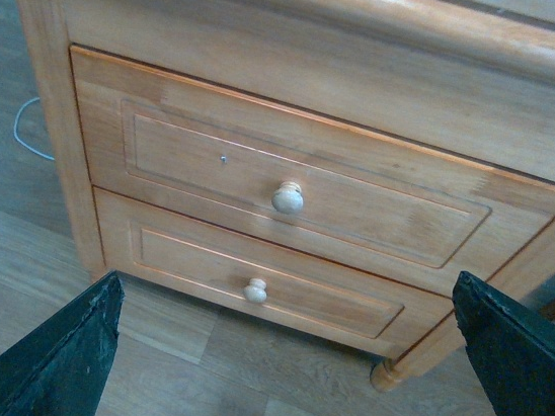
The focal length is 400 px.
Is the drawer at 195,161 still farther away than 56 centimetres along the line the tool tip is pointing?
No
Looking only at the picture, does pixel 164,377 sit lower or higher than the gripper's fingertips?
Pixel 164,377 is lower in the picture.
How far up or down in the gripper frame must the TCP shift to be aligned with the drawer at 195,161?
In gripper coordinates, the vertical correction needed to align with the drawer at 195,161 is 7.8 centimetres down.
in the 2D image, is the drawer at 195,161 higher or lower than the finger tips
The drawer at 195,161 is higher in the 2D image.
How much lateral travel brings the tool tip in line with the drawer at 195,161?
5.1 centimetres left to line up with the drawer at 195,161.
